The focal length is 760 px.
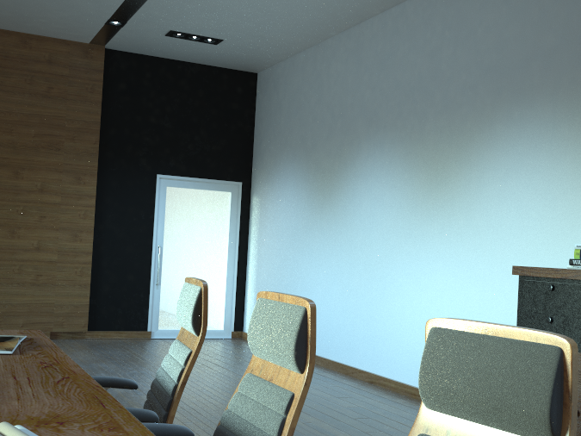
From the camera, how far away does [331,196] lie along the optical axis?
27.8 ft

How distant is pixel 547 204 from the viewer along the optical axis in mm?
5448

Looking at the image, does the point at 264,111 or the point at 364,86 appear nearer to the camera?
the point at 364,86

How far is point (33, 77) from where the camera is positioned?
370 inches

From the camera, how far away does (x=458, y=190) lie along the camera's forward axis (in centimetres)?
640

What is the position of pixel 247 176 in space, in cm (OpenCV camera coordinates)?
(-60, -58, 1066)

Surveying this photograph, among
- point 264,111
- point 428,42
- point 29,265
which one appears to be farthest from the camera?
point 264,111

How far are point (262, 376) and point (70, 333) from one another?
7815mm

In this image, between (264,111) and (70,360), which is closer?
(70,360)

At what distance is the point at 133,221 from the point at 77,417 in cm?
818

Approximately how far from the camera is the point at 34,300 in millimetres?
9359

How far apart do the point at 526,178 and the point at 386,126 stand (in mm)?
2134

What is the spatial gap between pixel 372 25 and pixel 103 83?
3778mm

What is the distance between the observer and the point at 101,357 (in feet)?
27.1

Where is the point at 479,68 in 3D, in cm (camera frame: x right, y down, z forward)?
(155, -123, 627)

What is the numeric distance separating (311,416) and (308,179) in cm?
380

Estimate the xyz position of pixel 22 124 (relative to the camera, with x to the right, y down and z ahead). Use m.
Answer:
(-3.24, -1.13, 9.34)

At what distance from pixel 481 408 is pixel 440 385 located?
0.12 m

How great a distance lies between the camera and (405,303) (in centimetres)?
700

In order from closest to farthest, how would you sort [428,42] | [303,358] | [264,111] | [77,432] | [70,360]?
[77,432], [303,358], [70,360], [428,42], [264,111]

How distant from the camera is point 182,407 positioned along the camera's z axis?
5906 mm

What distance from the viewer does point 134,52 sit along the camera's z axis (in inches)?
393

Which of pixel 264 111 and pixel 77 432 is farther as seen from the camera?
pixel 264 111
